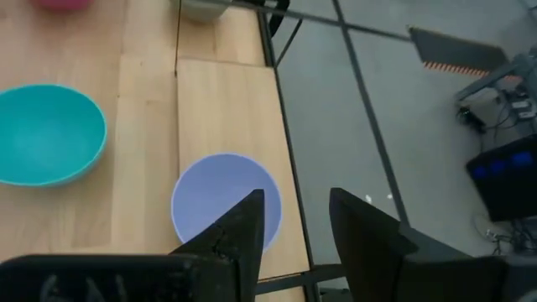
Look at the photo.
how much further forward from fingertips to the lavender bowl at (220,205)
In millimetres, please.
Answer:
268 millimetres or so.
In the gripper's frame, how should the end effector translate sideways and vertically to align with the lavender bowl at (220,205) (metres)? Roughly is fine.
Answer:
Go 0.09 metres to the left and 0.17 metres down.
